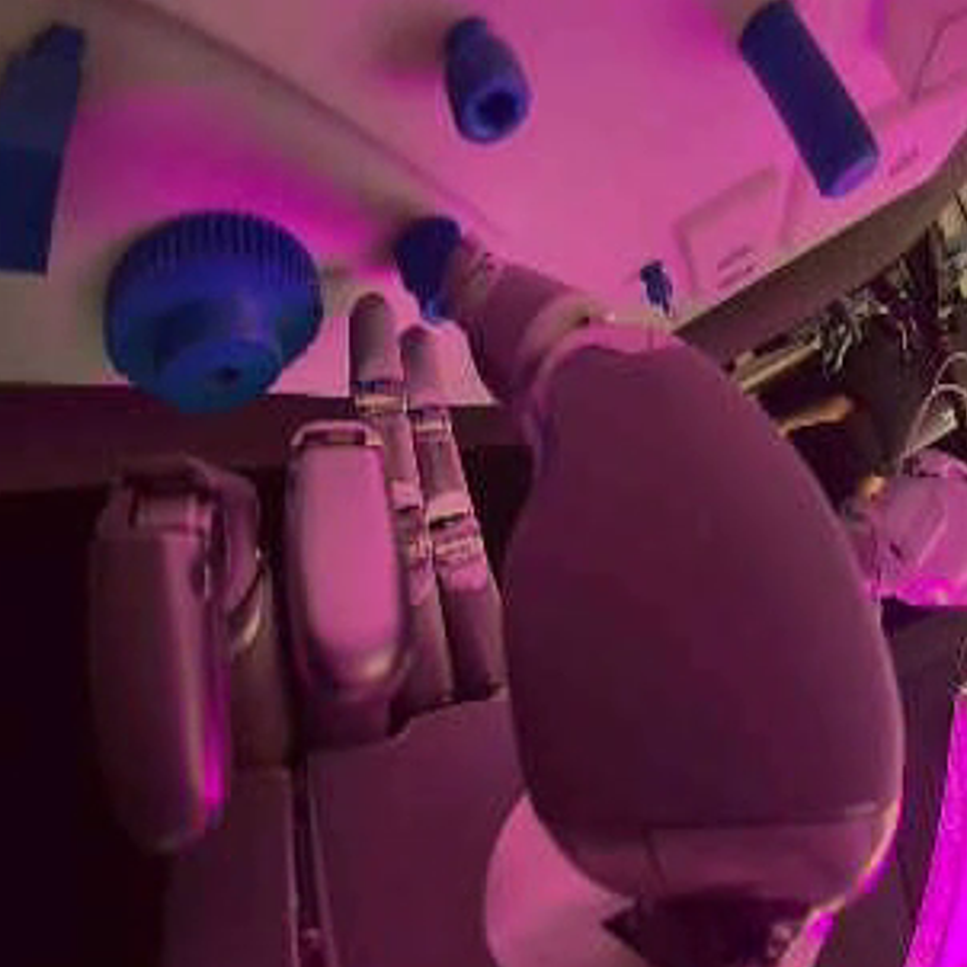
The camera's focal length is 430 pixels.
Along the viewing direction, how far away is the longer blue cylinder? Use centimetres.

6.9 cm

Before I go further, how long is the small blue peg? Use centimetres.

1.9 cm

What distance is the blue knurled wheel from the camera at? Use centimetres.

8.6 cm

